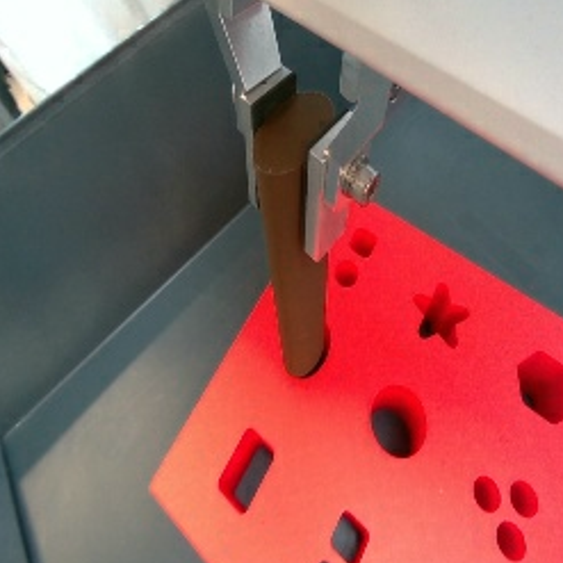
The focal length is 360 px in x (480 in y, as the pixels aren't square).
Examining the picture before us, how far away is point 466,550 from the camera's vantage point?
0.655 feet

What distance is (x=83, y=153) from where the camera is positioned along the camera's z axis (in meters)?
0.261

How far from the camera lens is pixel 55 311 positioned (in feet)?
0.957

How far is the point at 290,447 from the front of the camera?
231mm

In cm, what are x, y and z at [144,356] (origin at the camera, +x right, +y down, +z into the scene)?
(-12.4, 5.1, 32.0)

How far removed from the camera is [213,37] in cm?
28.3

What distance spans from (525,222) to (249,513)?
1.006ft

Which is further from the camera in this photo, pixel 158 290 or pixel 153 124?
pixel 158 290

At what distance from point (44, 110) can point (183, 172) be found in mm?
107

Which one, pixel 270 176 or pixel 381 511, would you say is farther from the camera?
pixel 381 511

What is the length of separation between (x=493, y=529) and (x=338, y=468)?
0.294ft

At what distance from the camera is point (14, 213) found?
0.814 ft

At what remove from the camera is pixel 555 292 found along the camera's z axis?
0.301 meters

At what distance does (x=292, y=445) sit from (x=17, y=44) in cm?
32.5

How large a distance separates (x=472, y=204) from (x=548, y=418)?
0.520 feet

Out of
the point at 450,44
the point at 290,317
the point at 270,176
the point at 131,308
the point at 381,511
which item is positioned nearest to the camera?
the point at 450,44

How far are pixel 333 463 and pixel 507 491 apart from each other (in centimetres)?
10.1

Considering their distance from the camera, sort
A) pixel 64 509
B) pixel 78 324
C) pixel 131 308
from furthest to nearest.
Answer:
pixel 131 308, pixel 78 324, pixel 64 509

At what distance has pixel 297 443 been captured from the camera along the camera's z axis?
0.760ft

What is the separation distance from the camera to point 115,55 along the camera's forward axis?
9.95 inches

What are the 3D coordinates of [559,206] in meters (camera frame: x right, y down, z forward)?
(0.257, -0.052, 0.330)

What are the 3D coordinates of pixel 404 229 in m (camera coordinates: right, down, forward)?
(0.097, -0.031, 0.282)

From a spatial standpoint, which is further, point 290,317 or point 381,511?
point 381,511
